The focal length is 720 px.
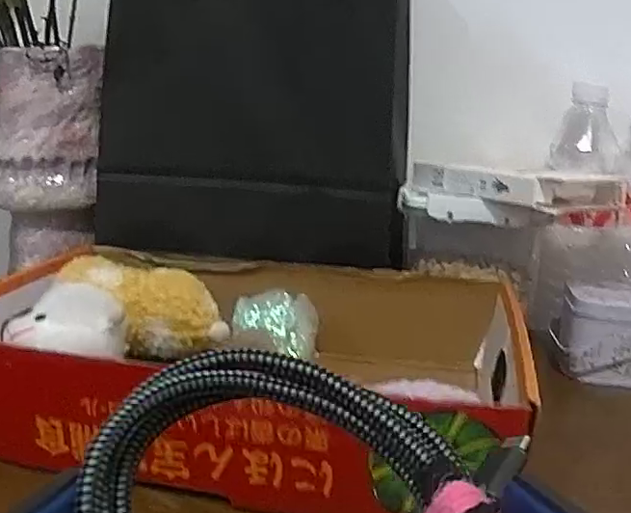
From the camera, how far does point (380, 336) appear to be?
1.710 feet

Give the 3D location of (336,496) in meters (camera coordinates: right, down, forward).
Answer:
(0.010, 0.107, 0.309)

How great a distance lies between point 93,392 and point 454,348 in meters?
0.281

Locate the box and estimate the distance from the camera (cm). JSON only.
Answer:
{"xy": [204, 447], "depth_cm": 31.7}

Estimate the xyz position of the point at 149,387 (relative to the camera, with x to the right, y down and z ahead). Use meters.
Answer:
(-0.035, 0.028, 0.148)

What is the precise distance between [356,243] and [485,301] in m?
0.109

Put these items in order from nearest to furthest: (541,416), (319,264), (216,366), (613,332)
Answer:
(216,366) < (541,416) < (613,332) < (319,264)

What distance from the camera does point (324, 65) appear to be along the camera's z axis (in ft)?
1.740

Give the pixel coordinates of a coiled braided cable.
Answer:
[262, 486]

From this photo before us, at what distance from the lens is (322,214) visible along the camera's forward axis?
0.551m

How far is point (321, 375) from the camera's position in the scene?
0.513 ft

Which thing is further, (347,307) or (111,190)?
(111,190)

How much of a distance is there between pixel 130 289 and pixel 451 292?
229mm

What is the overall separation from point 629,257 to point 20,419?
48.2 centimetres

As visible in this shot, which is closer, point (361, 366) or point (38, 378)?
point (38, 378)

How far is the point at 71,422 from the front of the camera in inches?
12.97

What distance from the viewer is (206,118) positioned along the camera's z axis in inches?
22.17

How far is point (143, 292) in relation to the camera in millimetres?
400

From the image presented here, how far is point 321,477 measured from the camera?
309 millimetres
